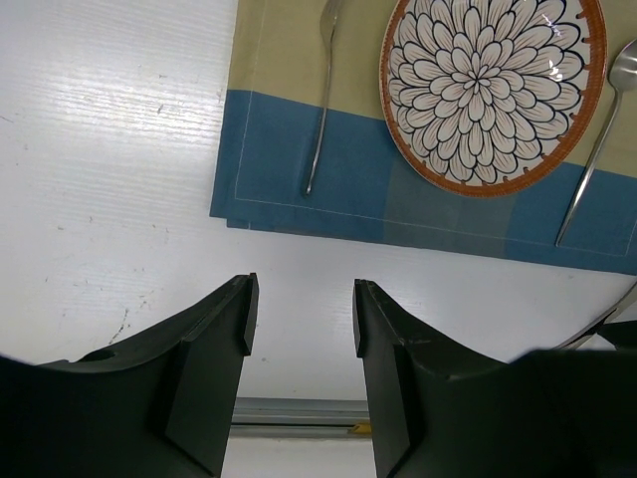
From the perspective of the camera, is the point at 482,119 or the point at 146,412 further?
the point at 482,119

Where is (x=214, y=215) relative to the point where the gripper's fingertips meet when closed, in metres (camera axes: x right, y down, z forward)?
(-0.086, -0.040, 0.195)

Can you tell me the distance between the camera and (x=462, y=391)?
0.149ft

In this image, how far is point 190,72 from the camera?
1.035ft

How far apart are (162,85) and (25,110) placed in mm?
107

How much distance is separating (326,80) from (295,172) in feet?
0.272

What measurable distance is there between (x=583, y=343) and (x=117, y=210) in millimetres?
528

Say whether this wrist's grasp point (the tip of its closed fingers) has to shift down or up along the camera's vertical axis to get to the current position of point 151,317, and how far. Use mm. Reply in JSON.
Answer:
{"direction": "down", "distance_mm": 53}

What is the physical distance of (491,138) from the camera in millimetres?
366

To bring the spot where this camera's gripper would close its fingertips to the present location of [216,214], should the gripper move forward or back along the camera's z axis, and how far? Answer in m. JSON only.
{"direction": "forward", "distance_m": 0.195}

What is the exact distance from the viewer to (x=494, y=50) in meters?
0.345

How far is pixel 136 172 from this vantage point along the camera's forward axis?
329 mm

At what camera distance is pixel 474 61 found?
0.345 meters

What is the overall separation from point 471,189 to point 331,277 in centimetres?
15.2

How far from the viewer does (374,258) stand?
38.8 centimetres

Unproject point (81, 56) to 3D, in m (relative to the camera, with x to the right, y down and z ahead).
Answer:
(-0.184, -0.145, 0.300)

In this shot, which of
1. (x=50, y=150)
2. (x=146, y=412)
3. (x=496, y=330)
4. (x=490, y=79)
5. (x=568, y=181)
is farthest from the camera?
(x=496, y=330)

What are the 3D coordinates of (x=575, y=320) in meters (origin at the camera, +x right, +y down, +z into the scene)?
(0.301, 0.091, 0.452)

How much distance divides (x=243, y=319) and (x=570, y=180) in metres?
0.400

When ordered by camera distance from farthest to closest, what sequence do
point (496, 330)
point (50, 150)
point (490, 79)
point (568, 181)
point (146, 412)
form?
point (496, 330)
point (568, 181)
point (490, 79)
point (50, 150)
point (146, 412)

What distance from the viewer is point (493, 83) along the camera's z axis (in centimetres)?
35.3

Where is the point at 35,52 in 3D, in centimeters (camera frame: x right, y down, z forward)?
(-21.6, -14.5, 29.5)

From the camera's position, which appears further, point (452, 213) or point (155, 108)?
point (452, 213)

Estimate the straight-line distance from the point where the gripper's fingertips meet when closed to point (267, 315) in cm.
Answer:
24.5

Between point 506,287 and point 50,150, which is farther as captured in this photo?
point 506,287

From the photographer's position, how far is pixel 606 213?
0.417m

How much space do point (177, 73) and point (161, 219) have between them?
12.3 centimetres
